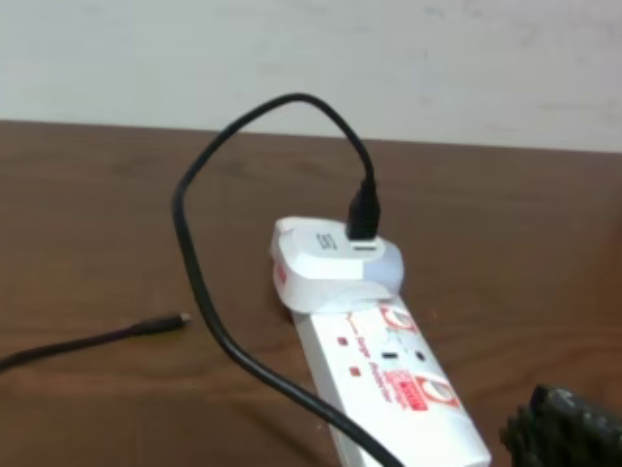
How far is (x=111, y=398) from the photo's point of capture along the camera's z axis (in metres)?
0.307

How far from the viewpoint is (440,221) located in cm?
53.3

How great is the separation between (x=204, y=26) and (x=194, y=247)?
23.3cm

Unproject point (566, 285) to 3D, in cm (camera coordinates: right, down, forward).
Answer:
(17.5, 3.6, 48.2)

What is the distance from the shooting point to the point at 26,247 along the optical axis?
39.8cm

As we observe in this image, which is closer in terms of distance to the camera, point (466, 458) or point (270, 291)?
point (466, 458)

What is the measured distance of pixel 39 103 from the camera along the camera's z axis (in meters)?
0.557

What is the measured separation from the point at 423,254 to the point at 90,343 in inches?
10.00

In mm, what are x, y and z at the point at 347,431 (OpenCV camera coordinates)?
(14, 83, 273)

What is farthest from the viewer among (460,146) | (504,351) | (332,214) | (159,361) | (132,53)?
(460,146)

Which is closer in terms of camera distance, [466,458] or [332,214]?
[466,458]

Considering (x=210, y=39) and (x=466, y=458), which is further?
(x=210, y=39)

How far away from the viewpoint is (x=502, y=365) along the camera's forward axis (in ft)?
1.287

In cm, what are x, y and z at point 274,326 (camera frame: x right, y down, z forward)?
(-2.3, 5.5, 37.9)

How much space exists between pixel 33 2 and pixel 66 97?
90 mm

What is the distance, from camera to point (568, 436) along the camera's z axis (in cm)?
9.4

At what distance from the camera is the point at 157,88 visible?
22.79 inches

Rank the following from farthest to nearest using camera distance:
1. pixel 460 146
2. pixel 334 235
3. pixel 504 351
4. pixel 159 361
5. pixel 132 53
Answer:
pixel 460 146 → pixel 132 53 → pixel 504 351 → pixel 334 235 → pixel 159 361

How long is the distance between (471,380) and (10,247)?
0.975 ft

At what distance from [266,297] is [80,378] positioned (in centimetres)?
13.1

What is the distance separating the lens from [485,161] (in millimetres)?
653

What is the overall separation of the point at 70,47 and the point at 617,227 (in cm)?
49.4

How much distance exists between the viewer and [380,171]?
0.595 meters
